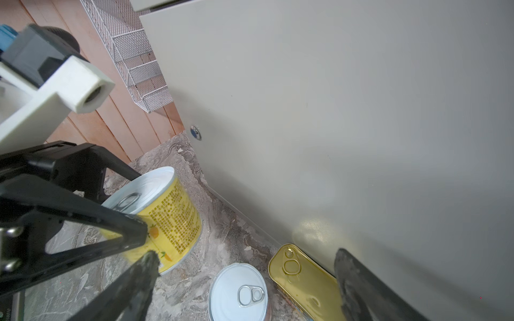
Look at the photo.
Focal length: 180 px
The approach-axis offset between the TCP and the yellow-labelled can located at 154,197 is 5 centimeters.
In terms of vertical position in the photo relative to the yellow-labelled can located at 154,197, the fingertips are further down.
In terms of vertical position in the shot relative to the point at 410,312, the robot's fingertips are further up.
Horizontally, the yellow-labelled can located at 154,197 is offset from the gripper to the left.
